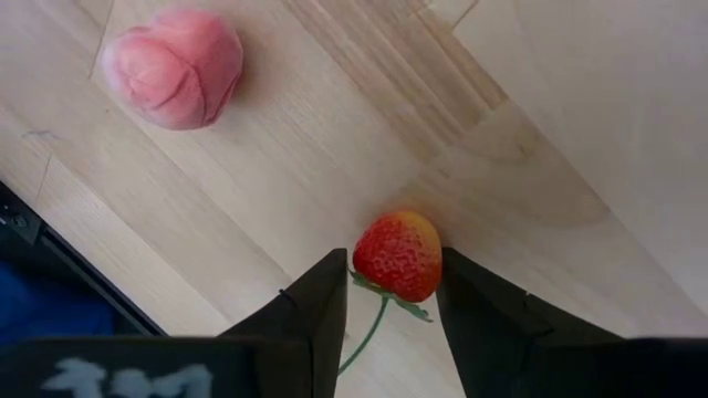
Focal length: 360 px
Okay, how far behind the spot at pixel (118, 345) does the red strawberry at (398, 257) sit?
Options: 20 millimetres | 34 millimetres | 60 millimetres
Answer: 60 millimetres
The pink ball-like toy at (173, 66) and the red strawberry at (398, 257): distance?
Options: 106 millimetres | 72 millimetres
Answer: 72 millimetres
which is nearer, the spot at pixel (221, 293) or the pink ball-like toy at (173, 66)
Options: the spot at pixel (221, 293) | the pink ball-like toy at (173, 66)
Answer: the pink ball-like toy at (173, 66)
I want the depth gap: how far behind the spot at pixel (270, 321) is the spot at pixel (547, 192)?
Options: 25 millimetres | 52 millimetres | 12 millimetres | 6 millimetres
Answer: 25 millimetres
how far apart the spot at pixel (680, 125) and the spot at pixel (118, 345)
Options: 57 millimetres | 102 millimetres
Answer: 102 millimetres
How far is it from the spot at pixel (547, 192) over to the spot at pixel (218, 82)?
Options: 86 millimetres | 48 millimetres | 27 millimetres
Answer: 86 millimetres
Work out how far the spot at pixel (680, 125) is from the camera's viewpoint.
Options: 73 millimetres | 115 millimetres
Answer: 73 millimetres
